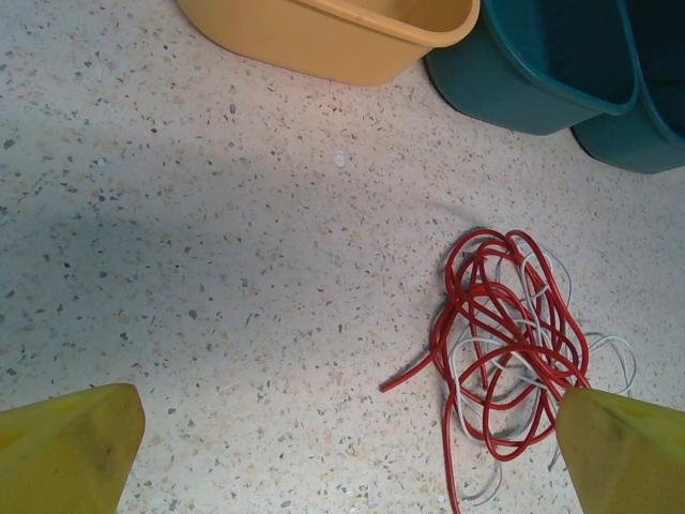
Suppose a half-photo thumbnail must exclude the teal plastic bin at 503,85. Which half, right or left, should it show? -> Left.
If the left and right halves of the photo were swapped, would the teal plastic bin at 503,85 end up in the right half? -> No.
